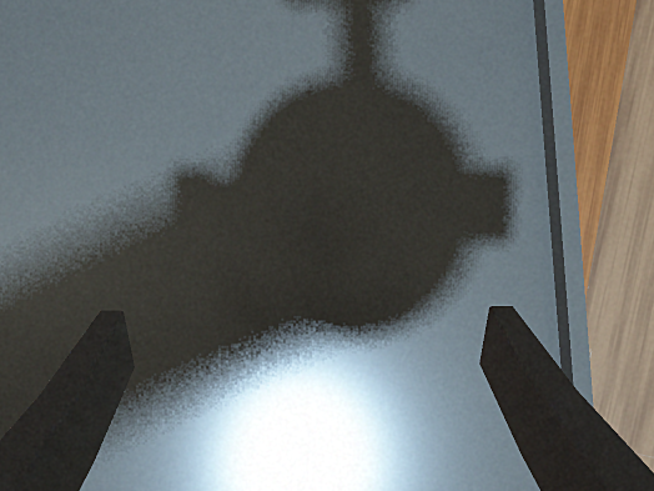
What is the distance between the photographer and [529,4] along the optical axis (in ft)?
0.59

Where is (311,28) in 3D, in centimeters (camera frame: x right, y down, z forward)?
(-0.5, -7.3, 17.8)

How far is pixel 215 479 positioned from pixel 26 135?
134mm

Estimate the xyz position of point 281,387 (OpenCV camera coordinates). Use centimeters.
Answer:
(-1.6, 4.8, 18.1)

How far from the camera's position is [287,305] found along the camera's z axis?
180 millimetres

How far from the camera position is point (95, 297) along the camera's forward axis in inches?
7.06

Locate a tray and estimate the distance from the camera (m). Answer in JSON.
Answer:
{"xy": [240, 225], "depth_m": 0.179}

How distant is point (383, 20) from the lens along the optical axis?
0.18 m

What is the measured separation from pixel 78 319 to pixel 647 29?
0.710ft

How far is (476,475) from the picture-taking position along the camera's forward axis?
0.18 metres

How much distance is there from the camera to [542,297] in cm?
18.1

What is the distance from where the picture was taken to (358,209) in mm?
180

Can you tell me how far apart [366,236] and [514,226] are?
0.05 meters

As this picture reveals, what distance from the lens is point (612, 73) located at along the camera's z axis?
0.18 meters
